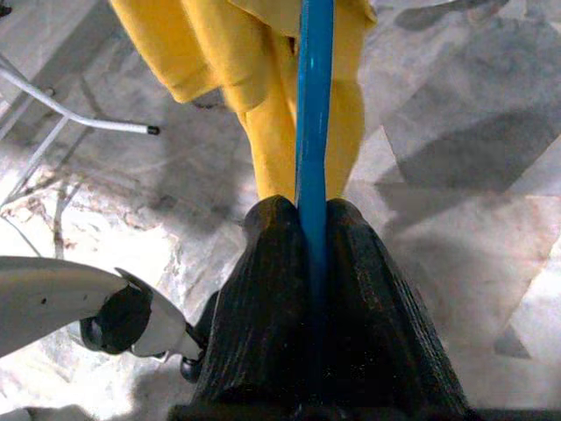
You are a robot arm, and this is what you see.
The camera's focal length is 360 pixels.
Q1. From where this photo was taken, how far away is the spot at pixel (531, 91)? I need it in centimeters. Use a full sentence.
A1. From the viewpoint of this photo, the spot at pixel (531, 91) is 75.4cm away.

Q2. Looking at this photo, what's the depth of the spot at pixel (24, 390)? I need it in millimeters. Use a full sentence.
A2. The estimated depth of the spot at pixel (24, 390) from the camera is 818mm.

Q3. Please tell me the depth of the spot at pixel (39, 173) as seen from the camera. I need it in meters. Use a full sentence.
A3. The spot at pixel (39, 173) sits 1.092m from the camera.

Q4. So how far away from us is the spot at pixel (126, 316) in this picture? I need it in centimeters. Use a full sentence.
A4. The camera sees the spot at pixel (126, 316) at a depth of 42.1cm.

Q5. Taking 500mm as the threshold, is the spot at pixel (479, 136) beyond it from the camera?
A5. yep

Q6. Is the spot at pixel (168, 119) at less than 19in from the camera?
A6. nope

